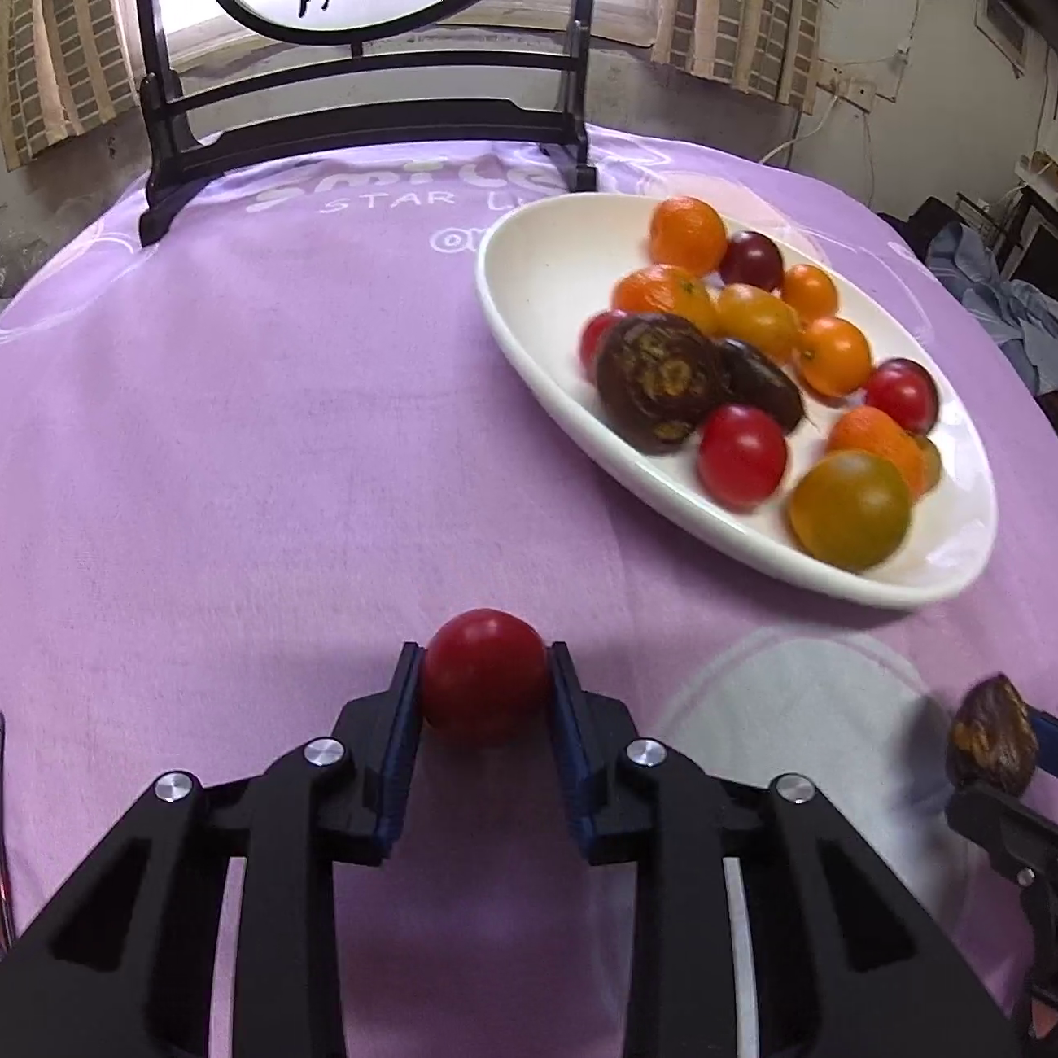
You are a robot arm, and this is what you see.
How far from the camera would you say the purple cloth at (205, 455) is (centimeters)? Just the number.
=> 15.9
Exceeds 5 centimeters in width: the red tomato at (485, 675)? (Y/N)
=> N
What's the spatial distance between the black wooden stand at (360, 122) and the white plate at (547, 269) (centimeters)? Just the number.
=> 26.3
